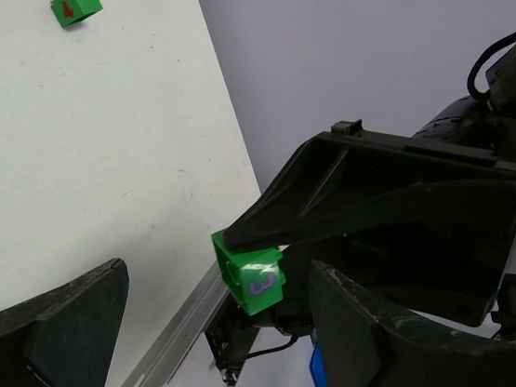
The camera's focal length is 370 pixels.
whats the distance to the small green studded plastic brick at [254, 278] from the gripper fingers
A rough figure will do. Answer in a sentence.
=> The gap from the gripper tips to the small green studded plastic brick at [254, 278] is around 0.03 m.
